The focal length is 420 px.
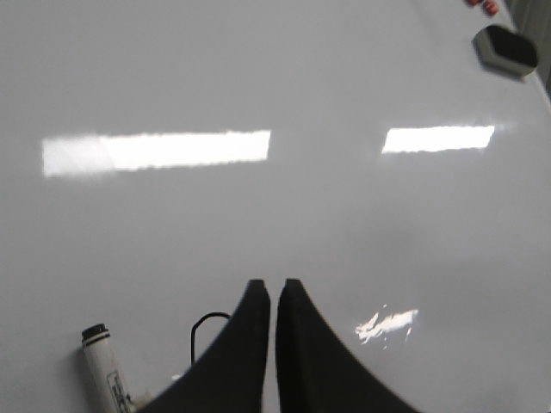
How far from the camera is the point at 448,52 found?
57.6 centimetres

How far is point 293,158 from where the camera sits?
388 millimetres

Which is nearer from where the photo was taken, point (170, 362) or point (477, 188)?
point (170, 362)

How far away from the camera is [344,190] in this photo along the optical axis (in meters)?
0.401

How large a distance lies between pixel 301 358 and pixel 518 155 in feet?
1.898

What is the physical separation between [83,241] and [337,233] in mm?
206

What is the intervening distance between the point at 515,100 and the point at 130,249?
1.861ft

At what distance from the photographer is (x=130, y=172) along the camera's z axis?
31.4 centimetres

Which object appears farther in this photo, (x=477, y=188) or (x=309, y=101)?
(x=477, y=188)

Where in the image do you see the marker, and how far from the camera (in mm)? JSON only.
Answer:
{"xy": [104, 369], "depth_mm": 243}

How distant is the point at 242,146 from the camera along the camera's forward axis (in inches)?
14.48

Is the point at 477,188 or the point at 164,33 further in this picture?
the point at 477,188

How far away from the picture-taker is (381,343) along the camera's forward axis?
35.5 cm

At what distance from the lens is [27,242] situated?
0.267 meters

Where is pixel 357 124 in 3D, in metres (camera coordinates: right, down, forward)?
(0.085, -0.068, 0.444)

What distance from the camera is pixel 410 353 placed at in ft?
1.194

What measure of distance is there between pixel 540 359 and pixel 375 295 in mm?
210

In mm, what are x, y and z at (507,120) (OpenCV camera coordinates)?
(313, -94, 580)

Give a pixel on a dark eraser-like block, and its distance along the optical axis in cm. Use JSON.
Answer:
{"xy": [506, 48], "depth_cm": 62.5}
